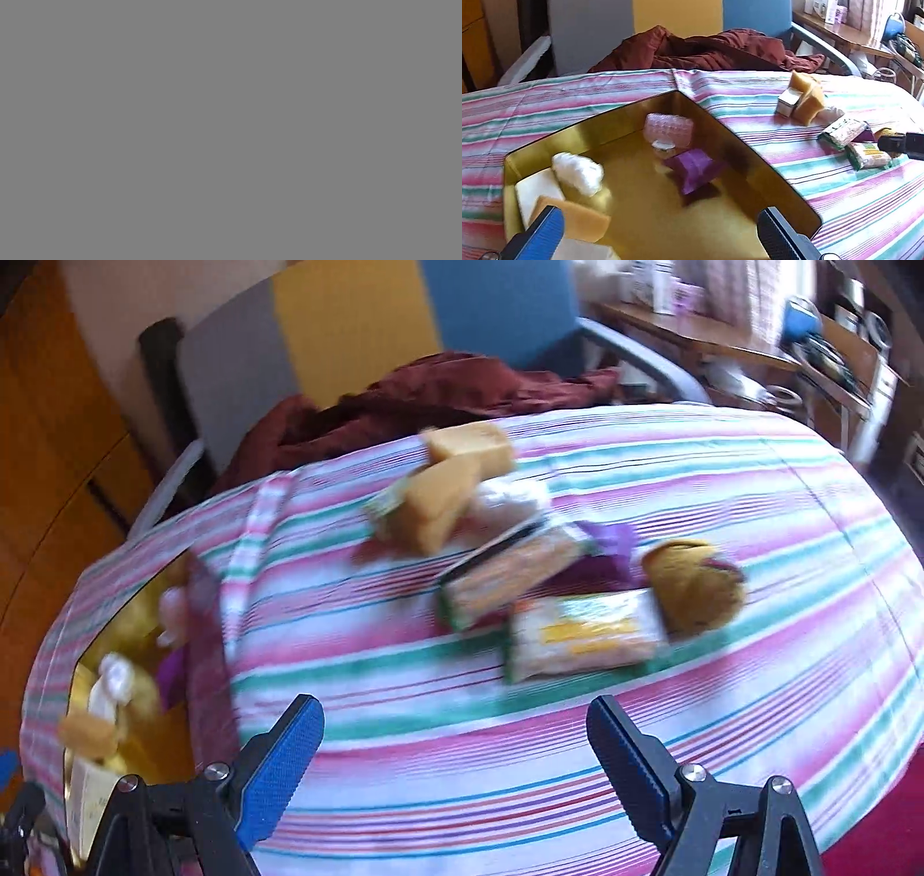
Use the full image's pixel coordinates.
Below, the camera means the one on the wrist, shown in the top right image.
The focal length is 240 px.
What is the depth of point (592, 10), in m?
0.88
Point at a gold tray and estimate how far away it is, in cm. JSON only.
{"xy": [731, 192], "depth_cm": 28.0}
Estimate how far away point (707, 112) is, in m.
0.31
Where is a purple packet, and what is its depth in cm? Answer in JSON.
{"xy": [693, 169], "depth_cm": 27.0}
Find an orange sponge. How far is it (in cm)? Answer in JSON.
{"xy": [580, 219], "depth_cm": 20.0}
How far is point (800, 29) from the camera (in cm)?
91.7
